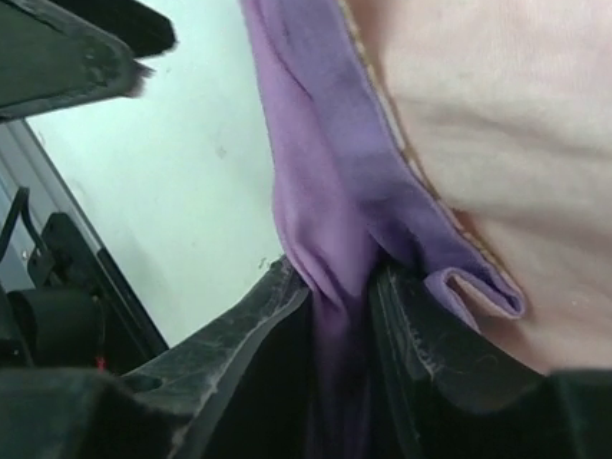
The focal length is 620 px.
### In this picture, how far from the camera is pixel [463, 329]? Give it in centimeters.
9.4 cm

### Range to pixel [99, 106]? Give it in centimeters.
52.0 cm

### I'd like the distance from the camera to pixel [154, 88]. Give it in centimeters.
47.6 cm

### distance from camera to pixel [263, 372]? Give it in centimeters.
9.0 cm

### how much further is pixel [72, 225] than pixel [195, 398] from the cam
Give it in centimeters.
46.3 cm

